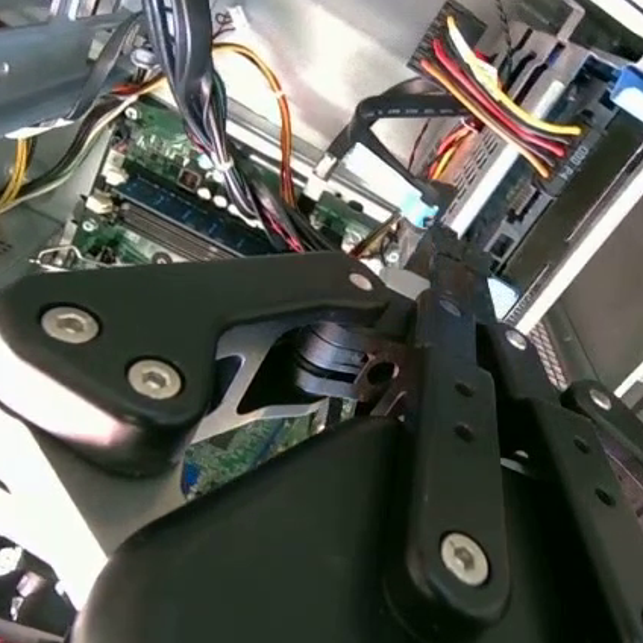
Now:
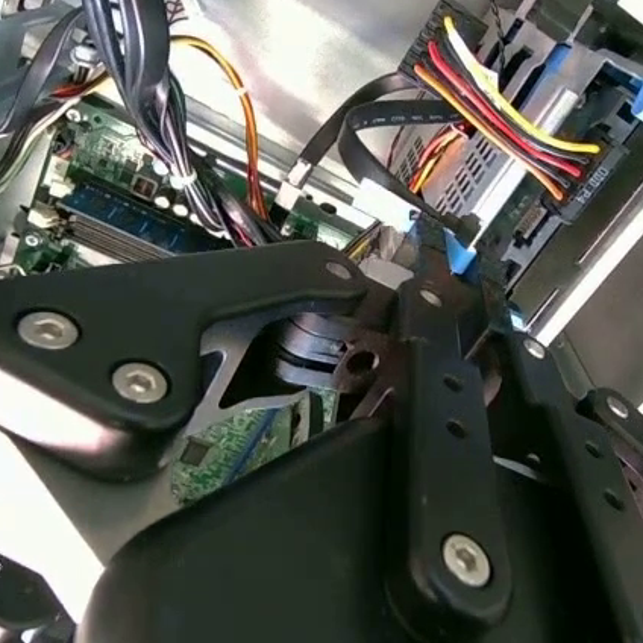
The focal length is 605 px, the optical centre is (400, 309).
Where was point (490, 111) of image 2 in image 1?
[488, 100]
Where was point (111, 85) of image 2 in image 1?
[164, 85]
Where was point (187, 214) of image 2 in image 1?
[226, 205]
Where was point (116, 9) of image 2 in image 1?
[169, 13]
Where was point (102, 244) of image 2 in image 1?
[149, 231]
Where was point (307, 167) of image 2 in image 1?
[332, 161]
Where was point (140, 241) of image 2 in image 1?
[183, 227]
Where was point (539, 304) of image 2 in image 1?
[531, 278]
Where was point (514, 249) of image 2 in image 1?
[507, 224]
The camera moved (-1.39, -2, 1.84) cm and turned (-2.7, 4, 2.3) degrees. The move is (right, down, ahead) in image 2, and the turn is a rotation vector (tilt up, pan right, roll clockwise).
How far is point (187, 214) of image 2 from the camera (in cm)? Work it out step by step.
Same point in image 1: (226, 205)
Lens distortion: small
Without the rotation = (226, 205) rotated by (2.7, -4, -2.3) degrees = (173, 181)
Shift in y = 181 - 214 = -33 px
Pixels from centre = 181 - 309 = -128 px
Depth = (focal length * move down - pixels from centre * move ahead) / shift = (605 * (-2) - (-128) * 1.84) / (-33) = (-1210 - (-235.52)) / (-33) = -974.48 / (-33) = 29.5 cm
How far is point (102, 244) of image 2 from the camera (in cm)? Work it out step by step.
Same point in image 1: (149, 231)
Lens distortion: small
Without the rotation = (149, 231) rotated by (2.7, -4, -2.3) degrees = (92, 210)
Shift in y = 210 - 244 = -34 px
Pixels from centre = 210 - 309 = -99 px
Depth = (focal length * move down - pixels from centre * move ahead) / shift = (605 * (-2) - (-99) * 1.84) / (-34) = (-1210 - (-182.16)) / (-34) = -1027.84 / (-34) = 30.2 cm
